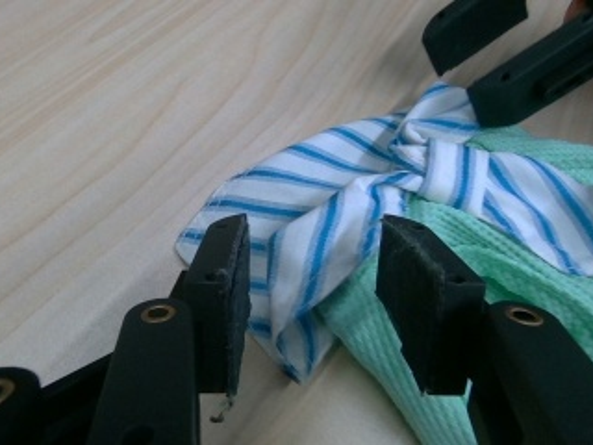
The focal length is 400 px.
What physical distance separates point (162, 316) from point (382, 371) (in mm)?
77

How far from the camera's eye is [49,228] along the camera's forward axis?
0.446 feet

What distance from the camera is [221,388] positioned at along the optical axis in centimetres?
7.3

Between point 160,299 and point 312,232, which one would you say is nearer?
point 160,299

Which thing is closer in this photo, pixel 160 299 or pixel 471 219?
pixel 160 299

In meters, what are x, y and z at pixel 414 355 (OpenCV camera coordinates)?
(0.023, 0.026, 0.080)

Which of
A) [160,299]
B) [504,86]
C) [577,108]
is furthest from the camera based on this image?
[577,108]

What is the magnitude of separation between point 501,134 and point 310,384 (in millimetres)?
117

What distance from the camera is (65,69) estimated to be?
169mm

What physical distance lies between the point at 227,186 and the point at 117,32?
0.325 ft

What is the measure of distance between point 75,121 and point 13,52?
49mm

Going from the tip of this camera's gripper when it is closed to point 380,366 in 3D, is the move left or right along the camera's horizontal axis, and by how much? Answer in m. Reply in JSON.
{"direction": "right", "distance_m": 0.020}

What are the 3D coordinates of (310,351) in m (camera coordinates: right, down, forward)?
(0.004, 0.040, 0.124)

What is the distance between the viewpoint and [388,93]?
193 mm

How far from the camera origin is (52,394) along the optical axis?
0.059 metres

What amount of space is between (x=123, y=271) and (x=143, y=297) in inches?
0.46

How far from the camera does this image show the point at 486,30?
0.549ft

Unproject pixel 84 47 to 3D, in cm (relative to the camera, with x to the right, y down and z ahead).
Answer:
(-9.6, -7.9, 17.6)

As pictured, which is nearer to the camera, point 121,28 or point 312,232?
point 312,232

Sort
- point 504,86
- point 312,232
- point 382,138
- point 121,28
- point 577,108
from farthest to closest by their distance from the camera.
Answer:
point 577,108 > point 121,28 > point 382,138 > point 504,86 > point 312,232

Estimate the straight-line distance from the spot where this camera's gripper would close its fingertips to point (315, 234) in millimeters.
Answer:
6

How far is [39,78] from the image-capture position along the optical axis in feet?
0.540

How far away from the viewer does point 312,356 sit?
0.124 metres

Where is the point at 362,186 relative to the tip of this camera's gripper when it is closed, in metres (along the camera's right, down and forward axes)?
(0.014, -0.018, 0.001)

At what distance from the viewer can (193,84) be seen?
17.6 cm

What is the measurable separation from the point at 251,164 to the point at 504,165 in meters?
0.091

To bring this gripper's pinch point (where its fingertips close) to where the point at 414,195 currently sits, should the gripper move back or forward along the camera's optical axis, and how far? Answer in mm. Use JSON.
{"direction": "forward", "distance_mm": 19}
